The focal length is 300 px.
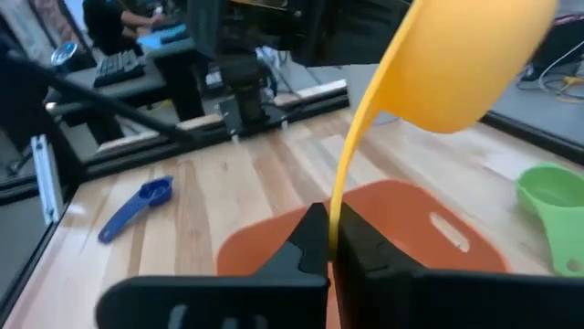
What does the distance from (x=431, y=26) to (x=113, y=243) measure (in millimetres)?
458

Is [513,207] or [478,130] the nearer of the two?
[513,207]

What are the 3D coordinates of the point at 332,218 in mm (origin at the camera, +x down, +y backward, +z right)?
(15, -88, 11)

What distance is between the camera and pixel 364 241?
0.074m

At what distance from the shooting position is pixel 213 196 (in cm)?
46.9

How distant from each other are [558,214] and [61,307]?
54.2 cm

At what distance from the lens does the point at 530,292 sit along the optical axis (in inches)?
1.34

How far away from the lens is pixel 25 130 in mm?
490

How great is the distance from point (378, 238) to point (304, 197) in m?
0.355

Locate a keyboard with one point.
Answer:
[115,68]

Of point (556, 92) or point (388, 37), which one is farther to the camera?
point (556, 92)

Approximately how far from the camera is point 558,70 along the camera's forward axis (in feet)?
9.488

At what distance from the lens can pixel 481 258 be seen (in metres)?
0.228

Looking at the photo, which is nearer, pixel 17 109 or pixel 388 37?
pixel 388 37

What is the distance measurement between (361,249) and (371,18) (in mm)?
135

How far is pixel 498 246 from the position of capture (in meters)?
0.309

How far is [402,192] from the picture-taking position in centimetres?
29.5

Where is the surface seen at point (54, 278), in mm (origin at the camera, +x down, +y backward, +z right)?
(139, -369, -305)
